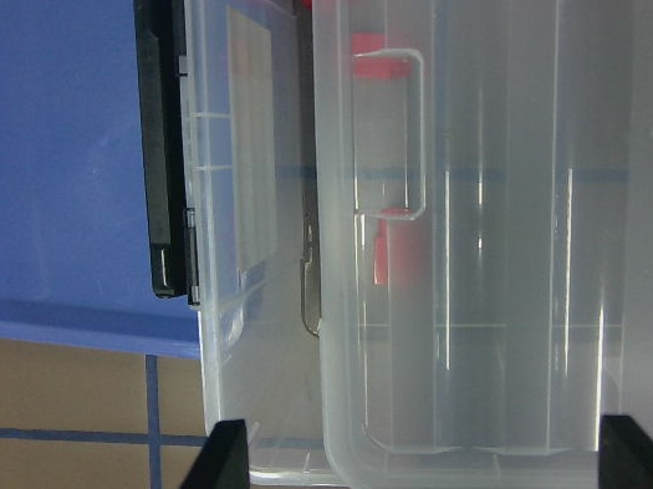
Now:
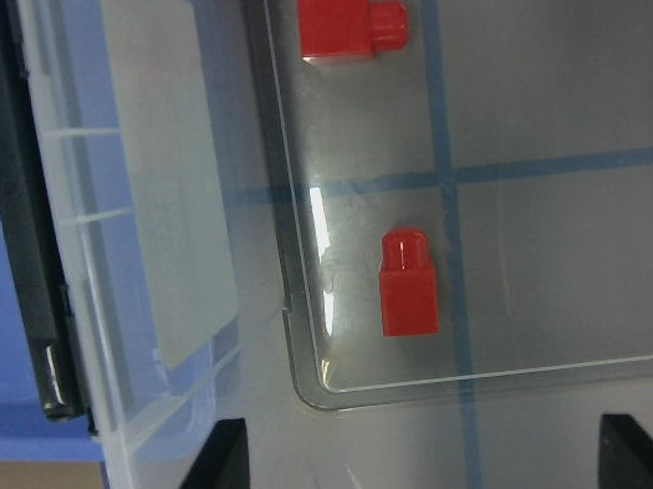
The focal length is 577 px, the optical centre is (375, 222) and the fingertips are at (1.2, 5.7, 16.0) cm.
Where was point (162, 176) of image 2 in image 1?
[246, 148]
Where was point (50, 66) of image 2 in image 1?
[198, 72]
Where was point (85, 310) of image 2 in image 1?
[201, 224]
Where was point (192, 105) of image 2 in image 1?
[264, 102]
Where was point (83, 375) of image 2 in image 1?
[193, 266]
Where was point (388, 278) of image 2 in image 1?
[381, 242]
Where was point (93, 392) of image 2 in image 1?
[200, 277]
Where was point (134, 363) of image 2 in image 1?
[222, 266]
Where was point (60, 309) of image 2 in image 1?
[179, 224]
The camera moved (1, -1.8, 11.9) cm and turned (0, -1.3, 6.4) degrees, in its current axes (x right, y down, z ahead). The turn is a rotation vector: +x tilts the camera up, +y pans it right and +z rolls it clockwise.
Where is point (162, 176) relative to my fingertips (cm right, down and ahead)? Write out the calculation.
Match in image 1: (246, 148)
Lens distortion: small
Without the rotation = (246, 148) rotated by (0, 1.3, -6.4) degrees = (252, 162)
Disparity in x = 252 − 162 = 90 px
Pixels from centre = 252 − 375 = -123 px
Depth = (focal length × move right − pixels from centre × move ahead) ÷ disparity = (577 × 1 − (-123) × 11.9) ÷ 90 = (577 − (-1463.7)) ÷ 90 = 2040.7 ÷ 90 = 22.7 cm
Right of the camera = (x − centre x) × depth ÷ focal length = (162 − 375) × 22.7 ÷ 577 = -8.4 cm
Down from the camera = (y − centre y) × depth ÷ focal length = (176 − 222) × 22.7 ÷ 577 = -1.8 cm
From the fingertips = (right, down, depth) − fingertips = (-8.4, -1.8, 22.7) − (1.2, 5.7, 16.0) = (-9.6, -7.5, 6.7) cm
Would closing now pinch that exact spot? no
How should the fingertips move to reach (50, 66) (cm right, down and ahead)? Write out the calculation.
Match in image 1: (198, 72)
Lens distortion: small
Without the rotation = (198, 72) rotated by (0, 1.3, -6.4) degrees = (197, 93)
Disparity in x = 197 − 50 = 147 px
Pixels from centre = 197 − 375 = -178 px
Depth = (focal length × move right − pixels from centre × move ahead) ÷ disparity = (577 × 1 − (-178) × 11.9) ÷ 147 = (577 − (-2118.2)) ÷ 147 = 2695.2 ÷ 147 = 18.3 cm
Right of the camera = (x − centre x) × depth ÷ focal length = (50 − 375) × 18.3 ÷ 577 = -10.3 cm
Down from the camera = (y − centre y) × depth ÷ focal length = (66 − 222) × 18.3 ÷ 577 = -4.9 cm
From the fingertips = (right, down, depth) − fingertips = (-10.3, -4.9, 18.3) − (1.2, 5.7, 16.0) = (-11.5, -10.6, 2.3) cm
Would closing now pinch that exact spot? no
